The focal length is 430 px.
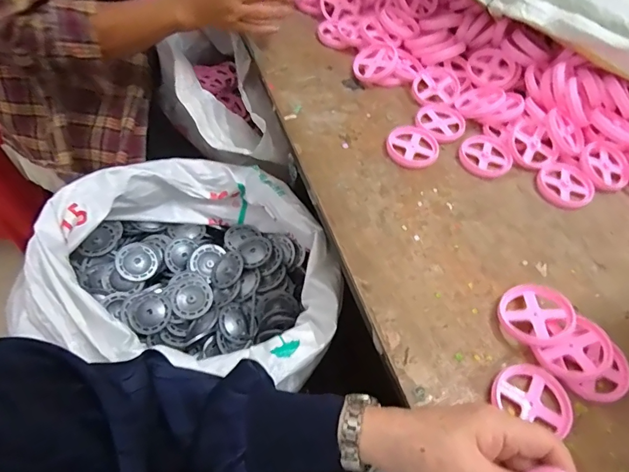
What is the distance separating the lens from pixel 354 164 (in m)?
0.523

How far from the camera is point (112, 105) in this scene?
2.376 feet

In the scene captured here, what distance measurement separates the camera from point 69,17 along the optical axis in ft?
1.801

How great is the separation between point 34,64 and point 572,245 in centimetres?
71.0

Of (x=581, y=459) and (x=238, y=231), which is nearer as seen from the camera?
(x=581, y=459)

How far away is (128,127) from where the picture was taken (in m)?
0.693

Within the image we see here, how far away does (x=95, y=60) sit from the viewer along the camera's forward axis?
0.578 m

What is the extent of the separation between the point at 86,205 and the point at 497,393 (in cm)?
55.1

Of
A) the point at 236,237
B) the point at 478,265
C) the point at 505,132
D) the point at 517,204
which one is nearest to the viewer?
the point at 478,265

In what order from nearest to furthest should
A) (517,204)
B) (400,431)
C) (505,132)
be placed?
1. (400,431)
2. (517,204)
3. (505,132)

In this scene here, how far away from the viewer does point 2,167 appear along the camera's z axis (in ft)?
3.339

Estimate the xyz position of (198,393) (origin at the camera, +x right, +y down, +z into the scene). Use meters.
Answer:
(-0.091, 0.124, 0.339)

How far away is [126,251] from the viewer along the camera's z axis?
24.98 inches

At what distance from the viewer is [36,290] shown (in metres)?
0.501

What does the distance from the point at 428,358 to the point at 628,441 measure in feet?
0.586

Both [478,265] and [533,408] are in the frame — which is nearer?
[533,408]

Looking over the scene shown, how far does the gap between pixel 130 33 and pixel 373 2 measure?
14.79 inches

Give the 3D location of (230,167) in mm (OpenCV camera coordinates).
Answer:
(-129, -105, 663)

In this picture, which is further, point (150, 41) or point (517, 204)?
point (150, 41)

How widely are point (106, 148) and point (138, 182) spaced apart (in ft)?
0.451

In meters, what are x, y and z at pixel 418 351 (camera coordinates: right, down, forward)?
(0.095, 0.105, 0.393)

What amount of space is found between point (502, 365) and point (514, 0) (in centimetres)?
43.8

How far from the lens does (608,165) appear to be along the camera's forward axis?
1.767ft
